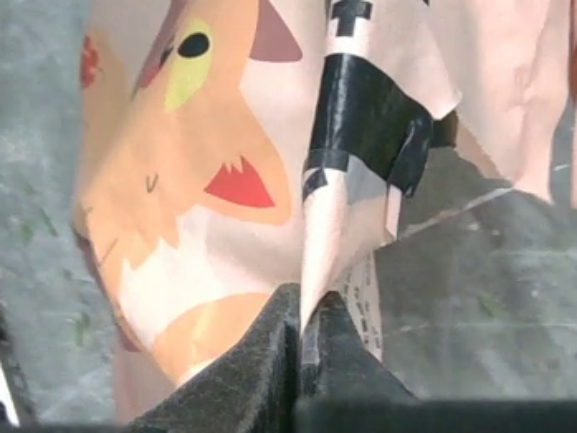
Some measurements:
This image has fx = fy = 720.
**Question:** Which is nearer in depth, pixel (324,7) or pixel (551,319)? Answer in JSON.
**Answer:** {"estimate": "pixel (324,7)"}

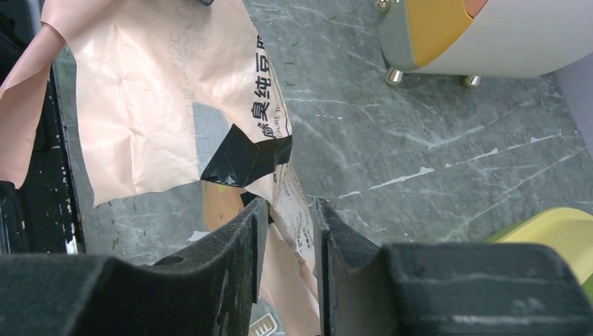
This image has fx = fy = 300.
**Question:** Which is nearer in depth, pixel (310,195) or pixel (189,90)? Answer in JSON.
**Answer:** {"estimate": "pixel (189,90)"}

